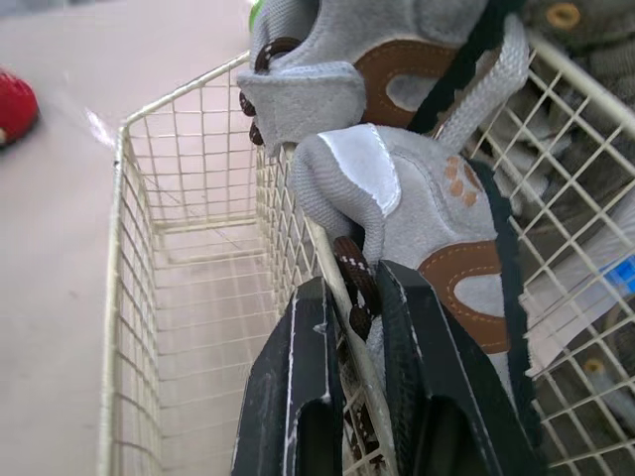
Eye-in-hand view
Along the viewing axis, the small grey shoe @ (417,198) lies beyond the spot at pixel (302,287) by 2.3 cm.
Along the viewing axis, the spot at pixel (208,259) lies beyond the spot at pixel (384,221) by 17.9 cm.
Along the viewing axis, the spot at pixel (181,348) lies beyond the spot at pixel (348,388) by 14.5 cm.
